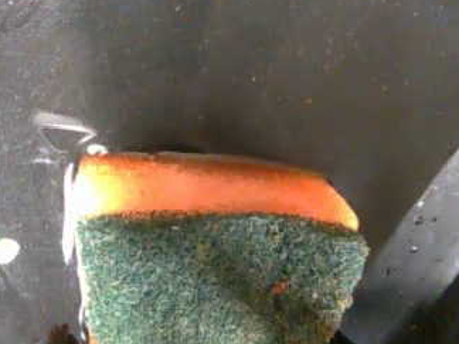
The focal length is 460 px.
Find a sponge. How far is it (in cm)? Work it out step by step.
Pixel: (220, 293)
Opposite edges: (81, 299), (352, 299)
Span in the image = 352 − 81 = 271 px
Real span ≈ 4.8 cm
Distance from the camera = focal length × real span ÷ span in the image = 460 × 4.8 ÷ 271 = 8.1 cm
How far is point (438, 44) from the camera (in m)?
0.10
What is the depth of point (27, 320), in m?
0.12
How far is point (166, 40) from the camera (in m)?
0.10
